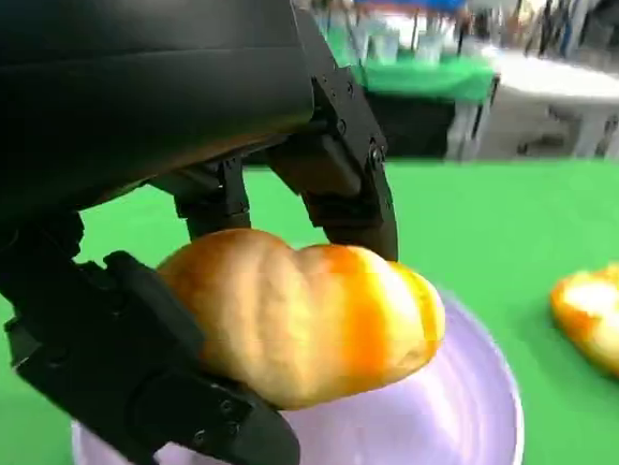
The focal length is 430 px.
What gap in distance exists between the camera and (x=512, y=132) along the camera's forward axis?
113.26 inches

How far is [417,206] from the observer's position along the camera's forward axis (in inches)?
16.90

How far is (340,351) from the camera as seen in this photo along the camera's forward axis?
0.109m

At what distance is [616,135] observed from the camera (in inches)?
48.65

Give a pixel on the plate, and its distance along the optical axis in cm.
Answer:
[445,442], 18.6 cm

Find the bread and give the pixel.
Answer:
(307, 313)

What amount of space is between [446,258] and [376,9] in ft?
2.273

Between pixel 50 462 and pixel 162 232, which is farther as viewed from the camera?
pixel 162 232

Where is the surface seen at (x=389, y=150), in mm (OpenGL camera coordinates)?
(163, 165, -854)

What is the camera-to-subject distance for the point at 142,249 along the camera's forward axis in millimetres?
331

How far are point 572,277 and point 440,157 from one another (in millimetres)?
632

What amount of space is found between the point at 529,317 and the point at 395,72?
61.6 centimetres

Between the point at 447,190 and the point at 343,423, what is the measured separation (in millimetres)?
341

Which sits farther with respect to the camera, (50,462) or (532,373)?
(532,373)

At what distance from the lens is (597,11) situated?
8.041 feet

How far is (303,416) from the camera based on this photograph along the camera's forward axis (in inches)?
7.81

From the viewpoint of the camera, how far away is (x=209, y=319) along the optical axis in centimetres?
9.6

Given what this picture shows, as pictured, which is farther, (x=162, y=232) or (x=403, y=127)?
(x=403, y=127)

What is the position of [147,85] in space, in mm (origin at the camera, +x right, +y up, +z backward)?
(-23, 21, -62)
